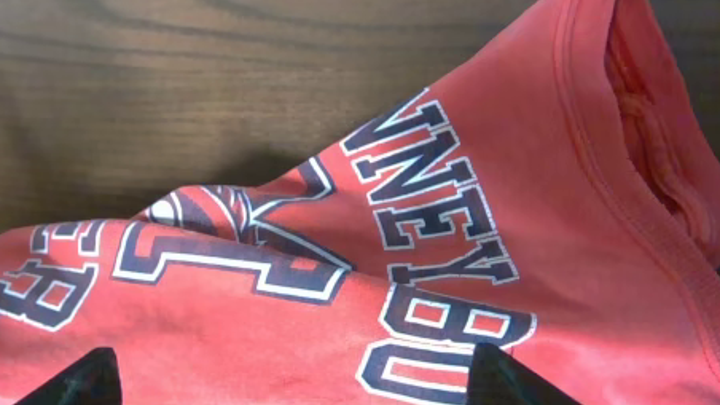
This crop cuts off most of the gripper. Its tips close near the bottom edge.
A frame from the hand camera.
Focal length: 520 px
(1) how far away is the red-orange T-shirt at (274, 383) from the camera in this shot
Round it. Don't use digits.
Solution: eight inches
